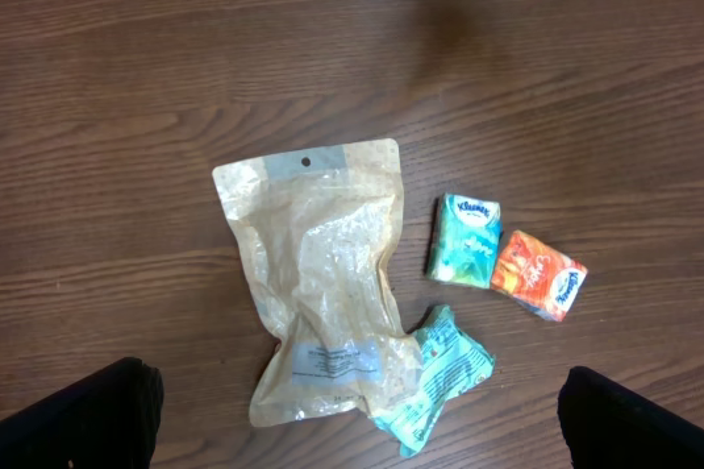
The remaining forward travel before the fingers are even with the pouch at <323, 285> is 20.9 centimeters.
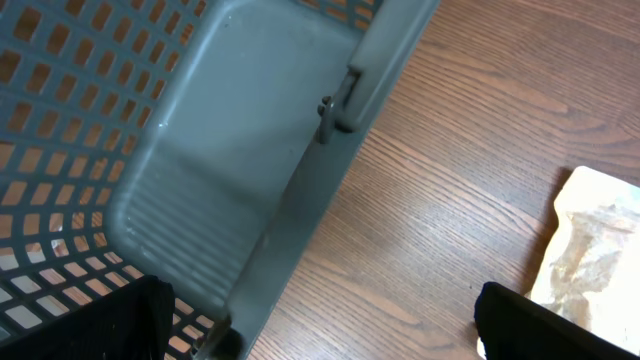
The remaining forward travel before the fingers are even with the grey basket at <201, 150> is 29.8 centimeters.
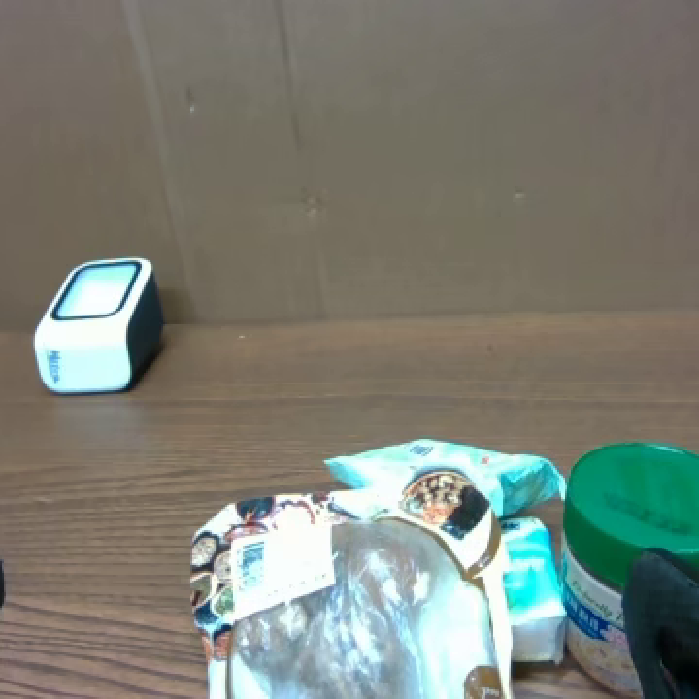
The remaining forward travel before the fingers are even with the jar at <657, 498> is 12.5 centimeters.
